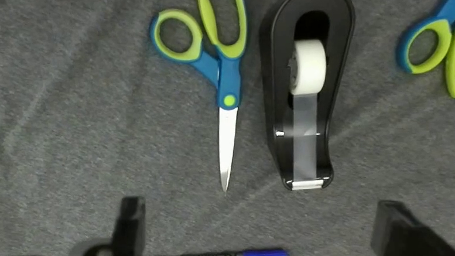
Along its longest axis, the small white roll at <309, 56> measures 0.041 metres.
From the image, the width of the small white roll at <309, 56> is estimated at 0.027 metres.
From the lens, the small white roll at <309, 56> is about 0.329 metres away.
